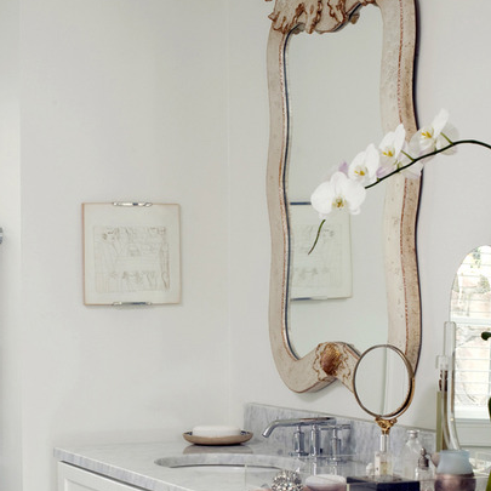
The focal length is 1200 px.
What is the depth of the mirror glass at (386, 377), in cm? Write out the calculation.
Edges: (383, 344), (383, 420)
Physical size ≈ 17.1 cm
Size in pixels = 420 − 344 = 76 px
Depth = focal length × physical size ÷ size in pixels = 1200 × 17.1 ÷ 76 = 270.0 cm
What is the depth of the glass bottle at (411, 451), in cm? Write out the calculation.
Edges: (414, 429), (408, 479)
Physical size ≈ 9.5 cm
Size in pixels = √((414 − 408)² + (479 − 429)²) = 50 px
Depth = focal length × physical size ÷ size in pixels = 1200 × 9.5 ÷ 50 = 228.0 cm
